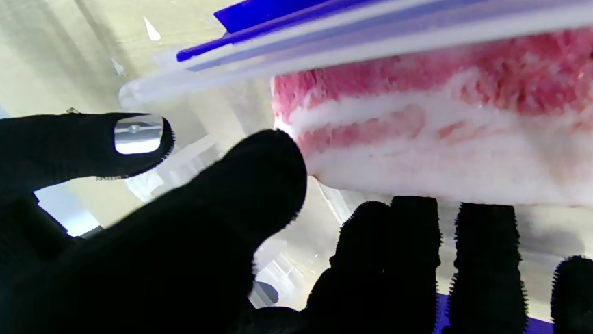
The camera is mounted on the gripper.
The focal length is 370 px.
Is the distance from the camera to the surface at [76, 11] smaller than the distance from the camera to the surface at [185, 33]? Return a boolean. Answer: false
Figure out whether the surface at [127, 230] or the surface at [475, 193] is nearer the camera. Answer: the surface at [127, 230]
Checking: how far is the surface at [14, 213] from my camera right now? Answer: 14.7 cm
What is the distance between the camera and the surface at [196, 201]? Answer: 7.4 cm
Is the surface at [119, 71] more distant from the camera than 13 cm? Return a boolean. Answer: true
